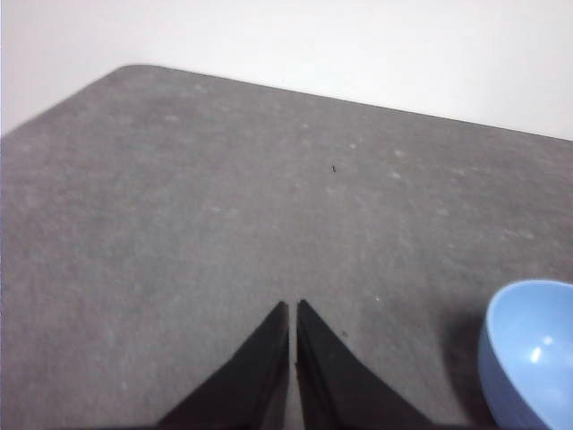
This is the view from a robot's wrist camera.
Along the gripper's forward direction, how far do the fingertips have left to the blue bowl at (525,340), in inches? Digits only.

4.6

Give me the in-plane correction for aiming the gripper at the blue bowl. Give it in inches.

right by 6.0 and down by 4.0

